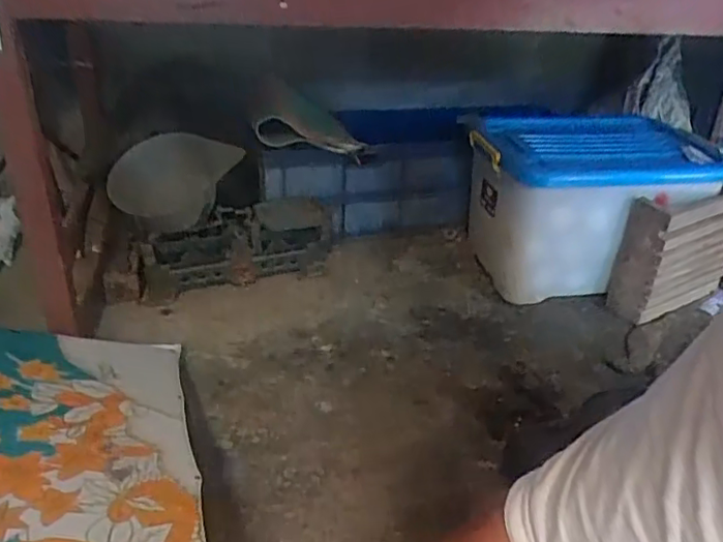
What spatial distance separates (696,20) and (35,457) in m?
1.32

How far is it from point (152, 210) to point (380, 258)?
60.1cm

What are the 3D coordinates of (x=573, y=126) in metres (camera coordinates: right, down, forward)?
(0.540, -0.367, 1.582)

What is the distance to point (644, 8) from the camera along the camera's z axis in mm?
1131

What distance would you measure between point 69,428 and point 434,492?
56.1 cm

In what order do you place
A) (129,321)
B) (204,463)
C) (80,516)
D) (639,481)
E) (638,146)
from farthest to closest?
(638,146) → (129,321) → (204,463) → (80,516) → (639,481)

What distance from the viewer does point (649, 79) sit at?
160.7cm

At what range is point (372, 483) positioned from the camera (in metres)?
1.04

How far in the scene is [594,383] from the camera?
4.066ft

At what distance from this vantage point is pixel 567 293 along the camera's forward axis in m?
1.51

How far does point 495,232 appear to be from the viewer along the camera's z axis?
1459 mm

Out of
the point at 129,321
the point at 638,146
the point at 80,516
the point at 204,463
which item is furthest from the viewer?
the point at 638,146

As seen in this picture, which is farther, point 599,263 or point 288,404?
point 599,263

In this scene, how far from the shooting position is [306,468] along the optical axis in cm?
107.0

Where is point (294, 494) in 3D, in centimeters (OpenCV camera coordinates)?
(-10.9, 36.3, 102.5)

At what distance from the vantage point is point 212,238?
149.0cm

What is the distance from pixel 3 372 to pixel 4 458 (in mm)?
220

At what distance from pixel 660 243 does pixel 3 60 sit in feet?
4.16

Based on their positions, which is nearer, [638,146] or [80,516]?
[80,516]

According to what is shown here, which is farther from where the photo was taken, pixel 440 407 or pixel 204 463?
pixel 440 407

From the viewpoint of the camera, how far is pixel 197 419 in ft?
3.75

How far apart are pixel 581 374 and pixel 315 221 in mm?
755

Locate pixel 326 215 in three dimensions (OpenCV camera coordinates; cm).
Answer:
(-9.1, -14.4, 164.9)
